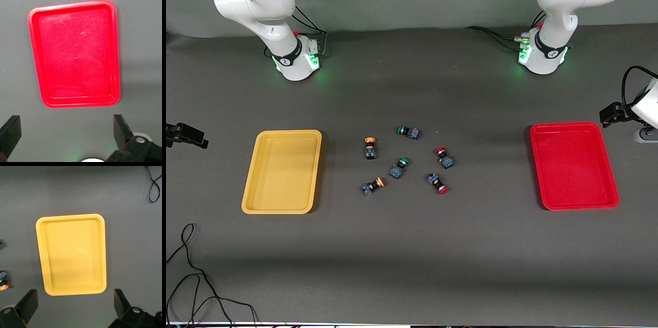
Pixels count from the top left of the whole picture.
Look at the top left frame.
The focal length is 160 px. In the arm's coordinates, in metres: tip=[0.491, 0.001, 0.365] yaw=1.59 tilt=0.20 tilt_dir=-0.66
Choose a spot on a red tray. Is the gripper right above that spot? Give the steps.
Red tray: pixel (76, 53)
Where the gripper would land: (88, 57)
Error right in the image ≈ -0.039 m
Error up in the image ≈ 0.013 m
Image right, in the arm's axes = (cos(yaw), sin(yaw)) = (cos(1.59), sin(1.59)) = (-0.019, 1.000)
Image up, in the arm's axes = (-sin(yaw), cos(yaw)) = (-1.000, -0.019)
Move = error right * image right + error up * image up = -0.039 * (-0.019, 1.000) + 0.013 * (-1.000, -0.019) = (-0.012, -0.039) m
New position = tip + move = (0.491, 0.001) + (-0.012, -0.039) = (0.479, -0.038) m
Length of the move = sqrt((-0.012)^2 + (-0.039)^2) = 0.041 m
Lined up (within 0.02 m)? 0.041 >= 0.02, so no
